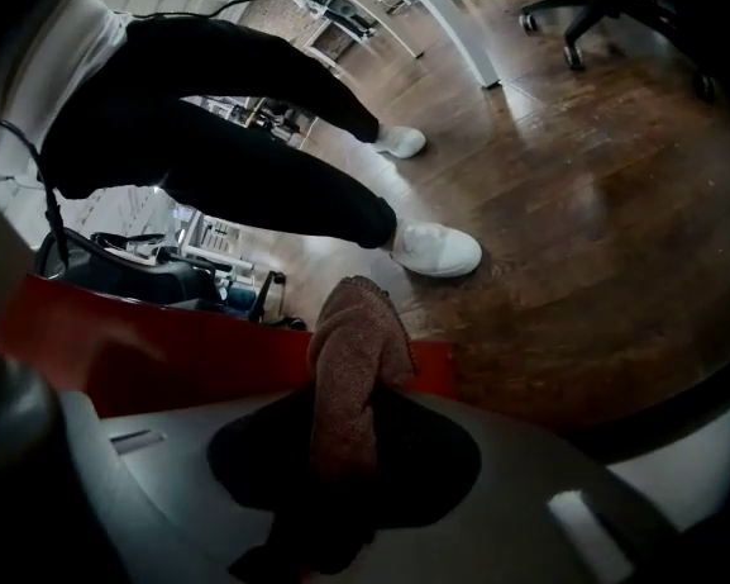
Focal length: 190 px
If I'm looking through this camera, how far away is the surface at (318, 431)?
a: 81 millimetres
b: 49 millimetres
a
The surface at (337, 457) — depth?
a: 38 millimetres
b: 78 millimetres
c: 54 millimetres
b
What distance separates the surface at (318, 422) from the camera?
a: 274 millimetres
b: 83 millimetres
c: 150 millimetres
d: 45 millimetres
b
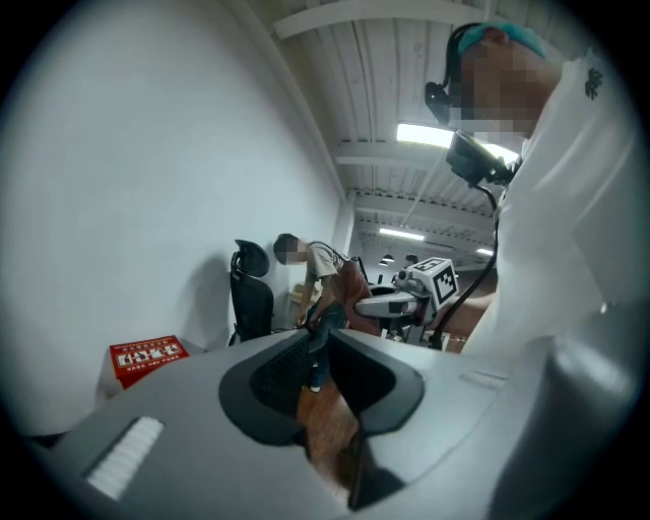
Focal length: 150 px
If I'm looking through this camera, how far away is the surface at (419, 207)?
a: 2307 millimetres
b: 1277 millimetres
a
The surface at (389, 204) — depth?
a: 2455 millimetres
b: 1515 millimetres
c: 935 millimetres
d: 3978 millimetres
a
What distance separates the surface at (273, 197) from the camera?
a: 1061 millimetres
b: 664 millimetres
a
